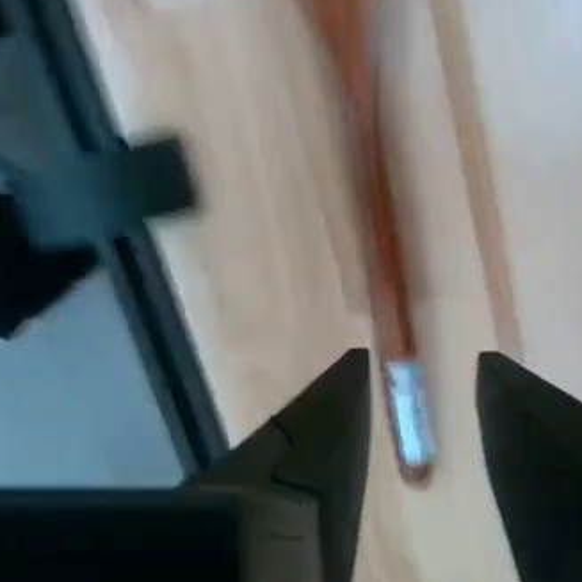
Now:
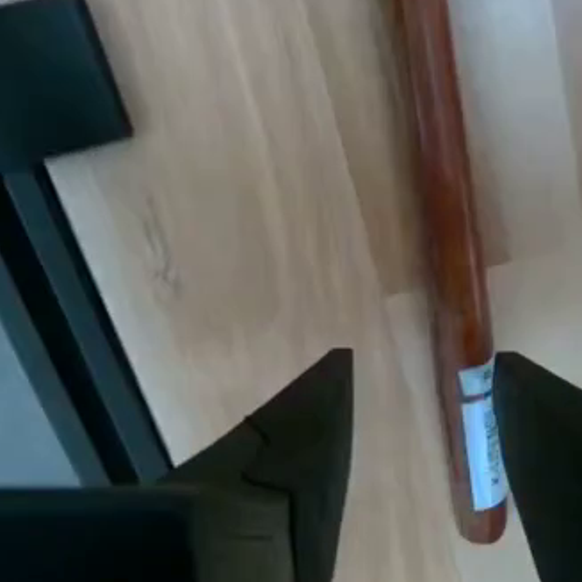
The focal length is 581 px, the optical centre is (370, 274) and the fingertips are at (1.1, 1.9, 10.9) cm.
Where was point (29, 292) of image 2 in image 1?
[142, 306]
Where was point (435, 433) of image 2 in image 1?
[383, 407]
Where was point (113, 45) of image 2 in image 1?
[192, 163]
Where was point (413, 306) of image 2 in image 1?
[366, 316]
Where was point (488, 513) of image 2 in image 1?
[420, 466]
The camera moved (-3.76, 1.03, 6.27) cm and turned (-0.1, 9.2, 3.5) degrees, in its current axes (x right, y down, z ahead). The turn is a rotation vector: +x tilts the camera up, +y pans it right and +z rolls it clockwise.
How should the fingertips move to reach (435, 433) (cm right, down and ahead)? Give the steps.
In image 1: (383, 407)
Lens distortion: small
Without the rotation = (383, 407) rotated by (0.1, -9.2, -3.5) degrees = (297, 409)
Shift in x = 297 − 435 = -138 px
Pixels from centre = 297 − 370 = -73 px
Depth = (focal length × move right − pixels from centre × move ahead) ÷ shift = (581 × (-3.76) − (-73) × 6.27) ÷ (-138) = (-2184.56 − (-457.71)) ÷ (-138) = -1726.85 ÷ (-138) = 12.5 cm
Right of the camera = (x − centre x) × depth ÷ focal length = (435 − 370) × 12.5 ÷ 581 = 1.4 cm
Down from the camera = (y − centre y) × depth ÷ focal length = (433 − 274) × 12.5 ÷ 581 = 3.4 cm
From the fingertips = (right, down, depth) − fingertips = (1.4, 3.4, 12.5) − (1.1, 1.9, 10.9) = (0.3, 1.5, 1.6) cm
Would the fingertips close on that exact spot? no
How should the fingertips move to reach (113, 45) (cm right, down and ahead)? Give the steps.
In image 1: (192, 163)
Lens distortion: small
Without the rotation = (192, 163) rotated by (0.1, -9.2, -3.5) degrees = (77, 169)
Shift in y = 169 − 45 = 124 px
Pixels from centre = 169 − 274 = -105 px
Depth = (focal length × move down − pixels from centre × move ahead) ÷ shift = (581 × 1.03 − (-105) × 6.27) ÷ 124 = (598.43 − (-658.35)) ÷ 124 = 1256.78 ÷ 124 = 10.1 cm
Right of the camera = (x − centre x) × depth ÷ focal length = (113 − 370) × 10.1 ÷ 581 = -4.5 cm
Down from the camera = (y − centre y) × depth ÷ focal length = (45 − 274) × 10.1 ÷ 581 = -4.0 cm
From the fingertips = (right, down, depth) − fingertips = (-4.5, -4.0, 10.1) − (1.1, 1.9, 10.9) = (-5.6, -5.9, -0.8) cm
Would the fingertips close on that exact spot? no
